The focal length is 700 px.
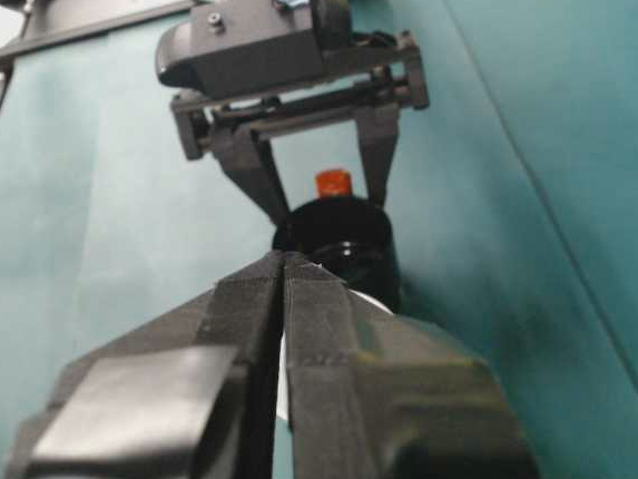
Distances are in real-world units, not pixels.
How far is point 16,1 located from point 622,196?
0.806 m

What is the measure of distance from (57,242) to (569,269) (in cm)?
38.4

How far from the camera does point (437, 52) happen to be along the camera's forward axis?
2.064 feet

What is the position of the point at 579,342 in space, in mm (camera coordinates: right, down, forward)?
(148, 59, 393)

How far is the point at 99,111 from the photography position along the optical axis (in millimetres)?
680

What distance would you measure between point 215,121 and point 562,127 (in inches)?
11.10

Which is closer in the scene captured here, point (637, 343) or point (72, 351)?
point (637, 343)

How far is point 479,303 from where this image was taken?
1.396ft

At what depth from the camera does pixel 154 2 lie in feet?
2.716

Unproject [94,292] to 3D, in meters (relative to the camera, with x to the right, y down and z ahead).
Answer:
(-0.164, 0.038, 0.505)

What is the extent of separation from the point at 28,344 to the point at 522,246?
344mm

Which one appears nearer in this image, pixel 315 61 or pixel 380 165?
pixel 315 61

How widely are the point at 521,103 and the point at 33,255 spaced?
1.325 feet

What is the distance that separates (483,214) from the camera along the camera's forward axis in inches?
18.82

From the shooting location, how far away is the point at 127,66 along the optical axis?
0.731 meters

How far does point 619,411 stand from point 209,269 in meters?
0.280

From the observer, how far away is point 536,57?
59.4cm

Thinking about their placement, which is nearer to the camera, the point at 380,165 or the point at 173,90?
the point at 380,165

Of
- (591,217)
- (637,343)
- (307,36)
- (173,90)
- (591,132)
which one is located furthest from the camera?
(173,90)

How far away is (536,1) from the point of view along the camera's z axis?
0.656 metres

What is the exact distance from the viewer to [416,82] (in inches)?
14.19

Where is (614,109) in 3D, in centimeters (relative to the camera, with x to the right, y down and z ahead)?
(22.3, -9.8, 52.8)

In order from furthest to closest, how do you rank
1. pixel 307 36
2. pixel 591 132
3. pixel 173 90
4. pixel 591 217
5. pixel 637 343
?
pixel 173 90, pixel 591 132, pixel 591 217, pixel 637 343, pixel 307 36
